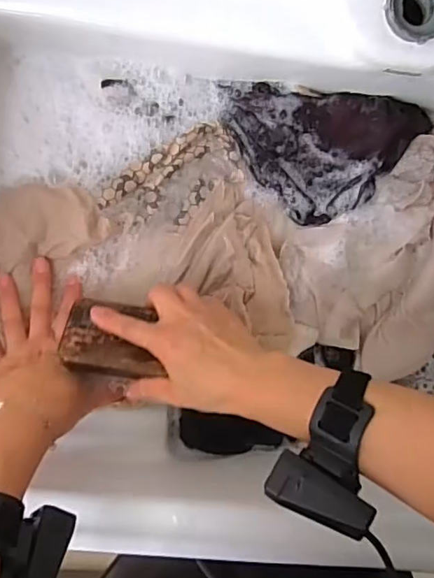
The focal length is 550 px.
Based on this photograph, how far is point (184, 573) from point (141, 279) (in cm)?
29.8

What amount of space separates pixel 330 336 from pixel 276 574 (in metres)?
0.224

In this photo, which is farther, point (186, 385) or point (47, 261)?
point (47, 261)

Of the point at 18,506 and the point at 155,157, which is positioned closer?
the point at 18,506

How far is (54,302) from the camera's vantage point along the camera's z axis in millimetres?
514

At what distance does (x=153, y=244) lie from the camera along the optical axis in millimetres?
528

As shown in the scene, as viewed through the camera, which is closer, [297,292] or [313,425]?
[313,425]

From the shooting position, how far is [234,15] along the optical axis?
0.443m

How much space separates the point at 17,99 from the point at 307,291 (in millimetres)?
321

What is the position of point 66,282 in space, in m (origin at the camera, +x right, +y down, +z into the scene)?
(-0.139, -0.006, 0.511)

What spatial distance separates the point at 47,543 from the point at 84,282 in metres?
0.218

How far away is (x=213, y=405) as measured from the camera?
16.63 inches

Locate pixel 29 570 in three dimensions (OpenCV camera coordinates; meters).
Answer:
(-0.125, 0.187, 0.382)

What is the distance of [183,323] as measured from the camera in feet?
1.463

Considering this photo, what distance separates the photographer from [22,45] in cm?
47.9

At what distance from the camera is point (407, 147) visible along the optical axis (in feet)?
1.640

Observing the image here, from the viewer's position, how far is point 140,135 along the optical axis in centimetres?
50.7

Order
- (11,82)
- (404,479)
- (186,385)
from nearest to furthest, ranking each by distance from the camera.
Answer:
1. (404,479)
2. (186,385)
3. (11,82)

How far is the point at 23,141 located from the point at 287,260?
0.886 feet

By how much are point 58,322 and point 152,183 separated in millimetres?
154

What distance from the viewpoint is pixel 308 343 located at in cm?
52.1

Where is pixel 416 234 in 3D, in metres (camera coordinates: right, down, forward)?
(0.189, -0.052, 0.515)

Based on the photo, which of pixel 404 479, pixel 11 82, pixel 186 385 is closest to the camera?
pixel 404 479
